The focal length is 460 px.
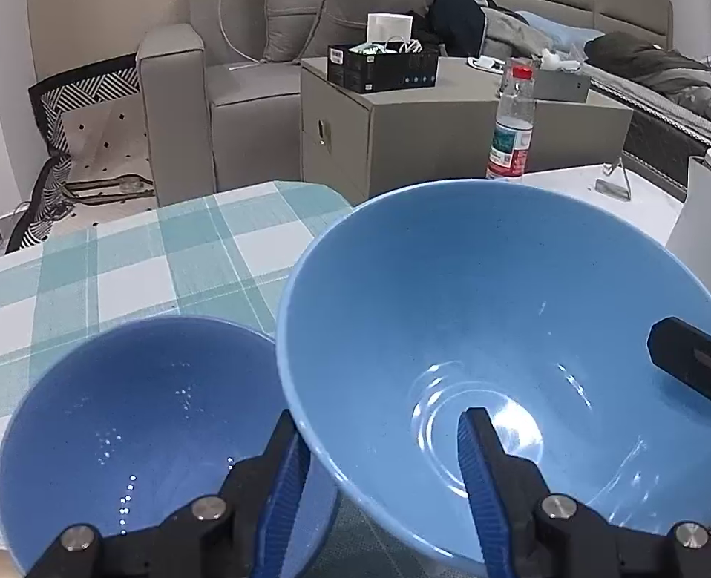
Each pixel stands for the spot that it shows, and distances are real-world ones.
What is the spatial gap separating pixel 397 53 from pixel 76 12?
153.1cm

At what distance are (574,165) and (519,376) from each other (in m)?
0.93

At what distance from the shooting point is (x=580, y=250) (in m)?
0.18

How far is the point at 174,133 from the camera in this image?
3.806 feet

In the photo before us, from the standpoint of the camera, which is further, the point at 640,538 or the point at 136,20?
the point at 136,20

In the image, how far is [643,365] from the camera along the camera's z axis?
0.547ft

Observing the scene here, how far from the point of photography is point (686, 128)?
1.09m

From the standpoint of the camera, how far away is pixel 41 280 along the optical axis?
40.4cm

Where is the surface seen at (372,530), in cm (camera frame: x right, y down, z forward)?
(0.8, 13.9, 23.6)

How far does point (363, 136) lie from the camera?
76.6 centimetres

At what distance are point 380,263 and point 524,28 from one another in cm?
160.4

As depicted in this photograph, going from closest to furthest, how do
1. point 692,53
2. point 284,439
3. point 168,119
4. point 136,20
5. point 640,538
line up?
1. point 640,538
2. point 284,439
3. point 168,119
4. point 136,20
5. point 692,53

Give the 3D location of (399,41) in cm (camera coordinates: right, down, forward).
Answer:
(8.2, -50.3, 82.6)

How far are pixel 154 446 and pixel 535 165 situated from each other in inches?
35.66

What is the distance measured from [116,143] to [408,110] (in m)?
1.59

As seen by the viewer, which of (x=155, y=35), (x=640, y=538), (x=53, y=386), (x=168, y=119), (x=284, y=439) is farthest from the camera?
(x=155, y=35)

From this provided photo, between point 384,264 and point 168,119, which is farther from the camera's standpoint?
point 168,119

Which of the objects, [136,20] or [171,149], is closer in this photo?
[171,149]

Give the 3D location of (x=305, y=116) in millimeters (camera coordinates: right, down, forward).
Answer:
(-126, -418, 1049)

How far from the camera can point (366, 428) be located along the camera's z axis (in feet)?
0.52

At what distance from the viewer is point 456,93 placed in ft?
2.59

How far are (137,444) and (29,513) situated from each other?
0.09 m

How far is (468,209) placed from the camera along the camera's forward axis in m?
0.19
